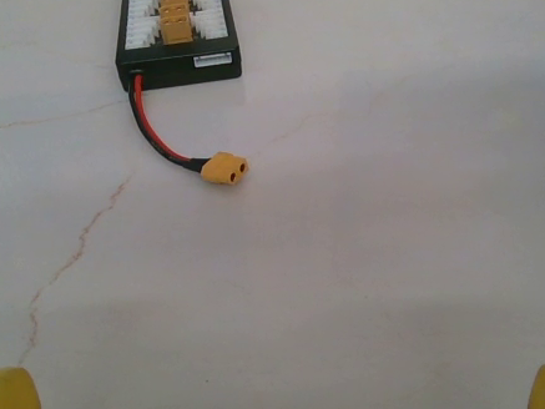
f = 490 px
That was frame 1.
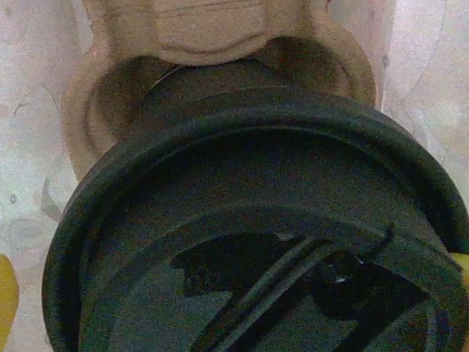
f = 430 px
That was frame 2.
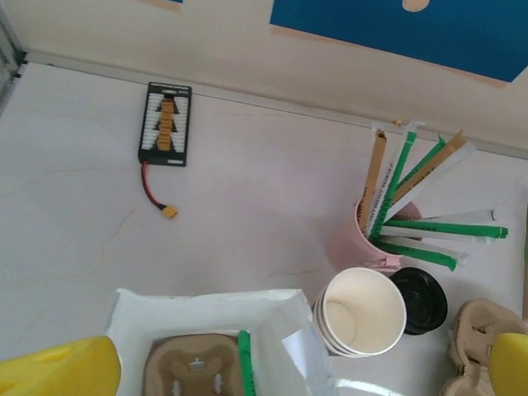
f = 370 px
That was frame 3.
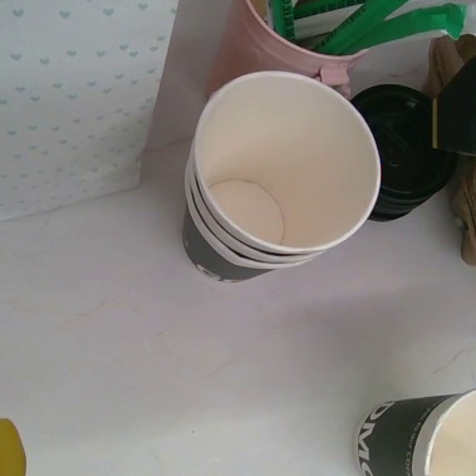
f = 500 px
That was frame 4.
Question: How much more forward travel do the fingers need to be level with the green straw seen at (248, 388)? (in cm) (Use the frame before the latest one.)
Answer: 19.9

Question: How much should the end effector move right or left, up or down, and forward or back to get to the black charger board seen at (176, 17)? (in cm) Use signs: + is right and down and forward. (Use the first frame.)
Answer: (-5.8, -5.0, +22.5)

